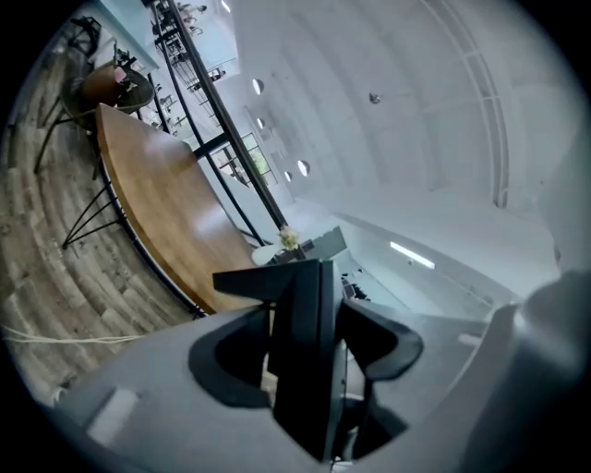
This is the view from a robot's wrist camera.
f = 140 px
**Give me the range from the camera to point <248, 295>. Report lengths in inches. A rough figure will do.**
About 4 in

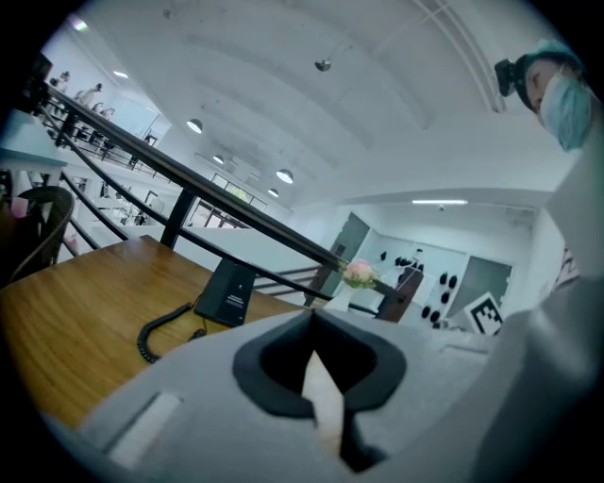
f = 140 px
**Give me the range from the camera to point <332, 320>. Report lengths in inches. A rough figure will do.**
About 3 in

